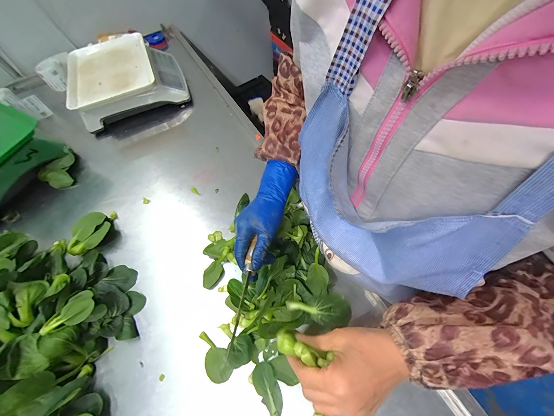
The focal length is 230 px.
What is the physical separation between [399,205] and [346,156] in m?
0.07

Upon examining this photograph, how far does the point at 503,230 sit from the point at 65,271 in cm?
60.1

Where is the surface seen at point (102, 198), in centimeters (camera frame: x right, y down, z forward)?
(-39.8, -2.2, 53.7)

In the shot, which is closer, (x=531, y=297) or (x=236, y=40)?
(x=531, y=297)

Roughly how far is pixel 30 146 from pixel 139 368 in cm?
51.7

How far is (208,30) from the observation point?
869mm

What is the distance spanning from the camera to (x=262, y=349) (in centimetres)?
36.1

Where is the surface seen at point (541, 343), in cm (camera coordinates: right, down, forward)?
(21.5, 11.0, 19.1)

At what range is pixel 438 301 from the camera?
0.886ft

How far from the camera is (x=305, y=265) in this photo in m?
0.42

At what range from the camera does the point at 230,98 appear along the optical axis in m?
0.59

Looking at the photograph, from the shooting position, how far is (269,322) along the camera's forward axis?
367mm

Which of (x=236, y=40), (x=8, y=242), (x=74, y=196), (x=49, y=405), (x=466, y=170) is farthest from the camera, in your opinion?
(x=236, y=40)

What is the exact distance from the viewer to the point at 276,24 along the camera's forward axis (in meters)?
1.03

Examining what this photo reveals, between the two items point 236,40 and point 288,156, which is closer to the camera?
point 288,156

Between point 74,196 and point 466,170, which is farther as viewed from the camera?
point 74,196

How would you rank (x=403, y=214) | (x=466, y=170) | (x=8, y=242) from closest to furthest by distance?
(x=466, y=170)
(x=403, y=214)
(x=8, y=242)

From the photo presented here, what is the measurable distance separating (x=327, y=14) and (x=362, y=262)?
0.24m

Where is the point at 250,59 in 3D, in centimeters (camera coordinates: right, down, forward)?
(-11.7, -66.0, 104.8)

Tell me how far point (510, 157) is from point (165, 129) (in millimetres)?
754

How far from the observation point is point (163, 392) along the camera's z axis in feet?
1.15

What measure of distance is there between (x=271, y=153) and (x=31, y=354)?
0.43m

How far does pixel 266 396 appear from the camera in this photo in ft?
1.09
